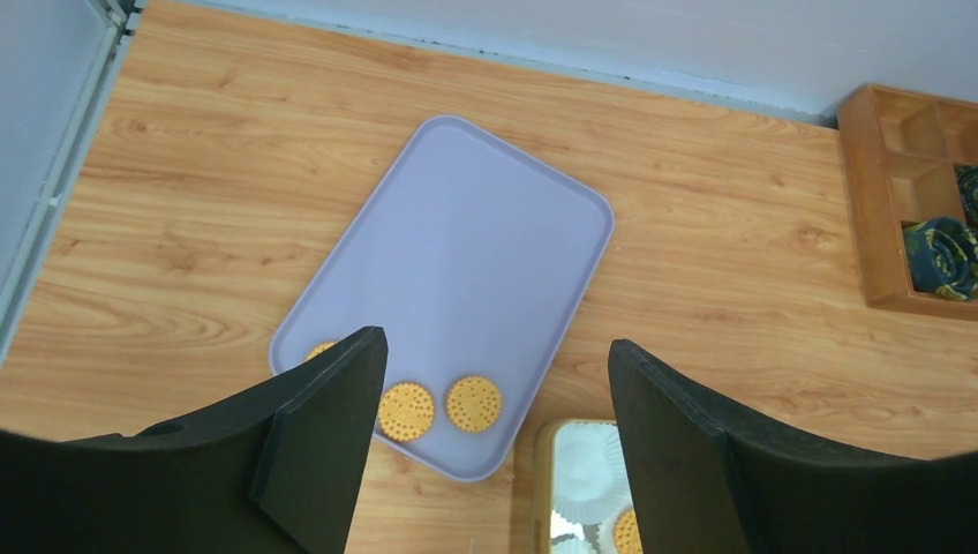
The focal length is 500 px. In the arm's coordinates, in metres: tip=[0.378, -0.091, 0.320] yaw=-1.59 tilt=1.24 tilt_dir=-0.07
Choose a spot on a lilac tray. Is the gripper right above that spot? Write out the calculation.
Lilac tray: at (459, 266)
Going straight down, the gripper lands at: (441, 426)
Error right in the picture ≈ 0.007 m
Error up in the picture ≈ 0.146 m
Picture right, in the arm's axes = (cos(yaw), sin(yaw)) = (cos(-1.59), sin(-1.59)) = (-0.019, -1.000)
Picture up, in the arm's axes = (-sin(yaw), cos(yaw)) = (1.000, -0.019)
Move = error right * picture right + error up * picture up = 0.007 * (-0.019, -1.000) + 0.146 * (1.000, -0.019) = (0.146, -0.010) m
Target = tip + move = (0.378, -0.091) + (0.146, -0.010) = (0.524, -0.101) m
Length of the move = sqrt(0.146^2 + (-0.010)^2) = 0.146 m
Lined up (within 0.02 m)? 0.146 >= 0.02, so no
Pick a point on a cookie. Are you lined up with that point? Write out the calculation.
Cookie: at (473, 403)
Going straight down, the gripper lands at: (441, 426)
Error right in the picture ≈ 0.026 m
Error up in the picture ≈ 0.020 m
Picture right, in the arm's axes = (cos(yaw), sin(yaw)) = (cos(-1.59), sin(-1.59)) = (-0.019, -1.000)
Picture up, in the arm's axes = (-sin(yaw), cos(yaw)) = (1.000, -0.019)
Move = error right * picture right + error up * picture up = 0.026 * (-0.019, -1.000) + 0.020 * (1.000, -0.019) = (0.020, -0.026) m
Target = tip + move = (0.378, -0.091) + (0.020, -0.026) = (0.398, -0.117) m
Length of the move = sqrt(0.020^2 + (-0.026)^2) = 0.033 m
Lined up (within 0.02 m)? 0.033 >= 0.02, so no
